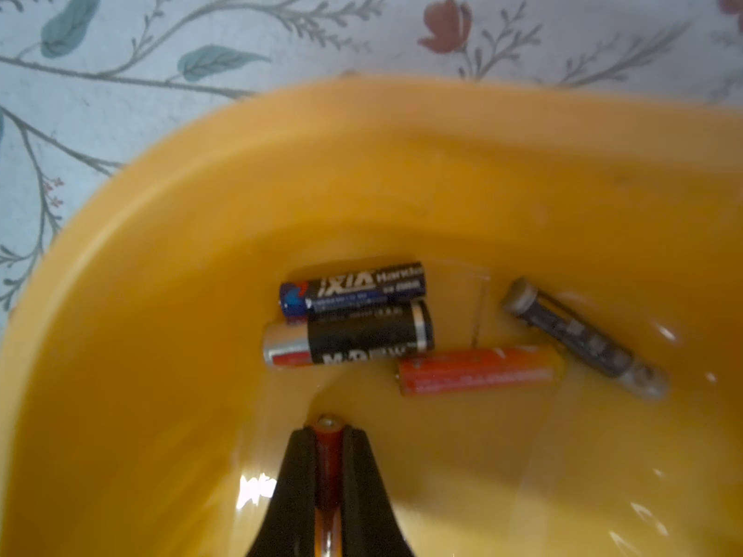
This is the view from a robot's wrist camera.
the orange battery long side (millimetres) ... 49
